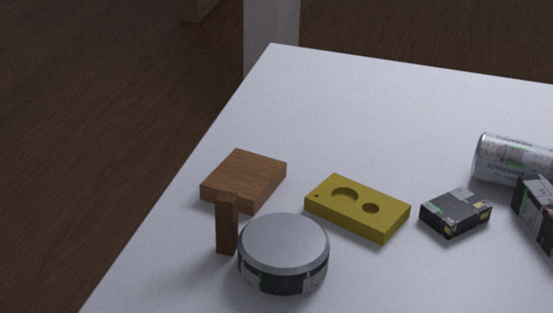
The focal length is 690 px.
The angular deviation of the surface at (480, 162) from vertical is 13°.
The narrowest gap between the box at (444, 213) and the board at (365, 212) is 0.9 cm.
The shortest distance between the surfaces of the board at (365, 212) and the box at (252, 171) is 4.0 cm.
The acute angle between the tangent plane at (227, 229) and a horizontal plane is 90°.
